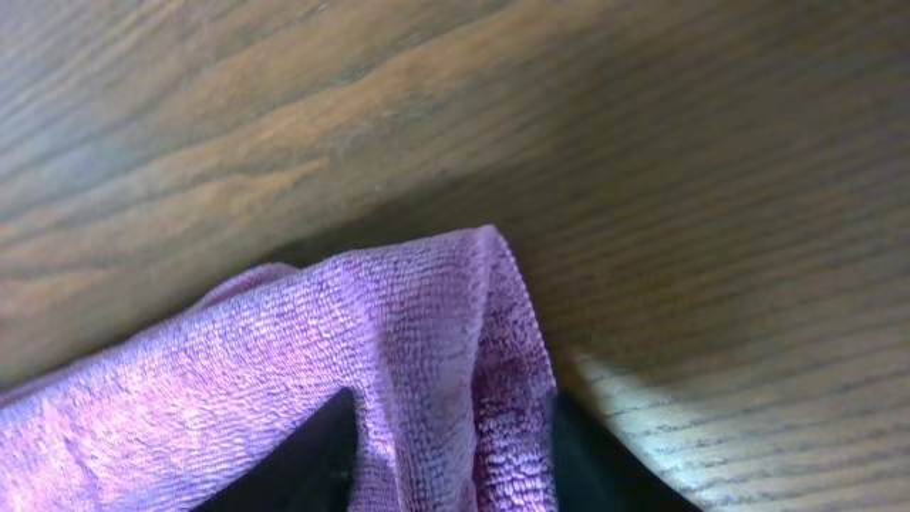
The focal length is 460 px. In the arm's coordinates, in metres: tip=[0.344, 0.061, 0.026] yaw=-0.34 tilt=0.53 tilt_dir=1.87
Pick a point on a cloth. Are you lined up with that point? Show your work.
Cloth: pixel (400, 322)
Going straight down, the gripper lands at: (449, 423)
Error right in the image ≈ -0.010 m
Error up in the image ≈ 0.021 m
Image right, in the arm's axes = (cos(yaw), sin(yaw)) = (cos(-0.34), sin(-0.34)) = (0.943, -0.333)
Image up, in the arm's axes = (-sin(yaw), cos(yaw)) = (0.333, 0.943)
Move = error right × image right + error up × image up = -0.010 × (0.943, -0.333) + 0.021 × (0.333, 0.943) = (-0.002, 0.023) m
Goal = tip + move = (0.344, 0.061) + (-0.002, 0.023) = (0.342, 0.084) m
Length of the move = √((-0.002)² + 0.023²) = 0.023 m
Lined up (within 0.02 m)? 0.023 ≥ 0.02, so no
